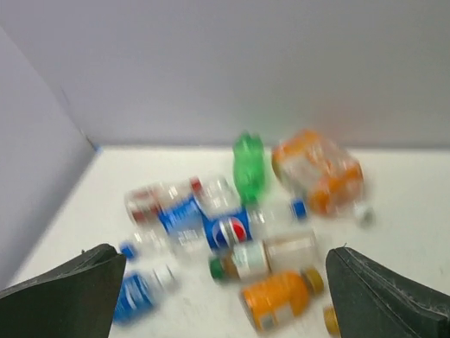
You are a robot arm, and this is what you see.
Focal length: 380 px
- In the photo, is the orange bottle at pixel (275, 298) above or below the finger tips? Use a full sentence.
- The orange bottle at pixel (275, 298) appears below the finger tips in the photo.
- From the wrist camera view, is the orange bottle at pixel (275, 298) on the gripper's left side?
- Nope
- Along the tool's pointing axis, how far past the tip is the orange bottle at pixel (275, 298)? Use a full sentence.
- The orange bottle at pixel (275, 298) lies ahead of the gripper tips, along the gripper axis, by 15.1 cm.
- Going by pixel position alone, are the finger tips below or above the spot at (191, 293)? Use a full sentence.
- The finger tips appear above the spot at (191, 293) in the picture.
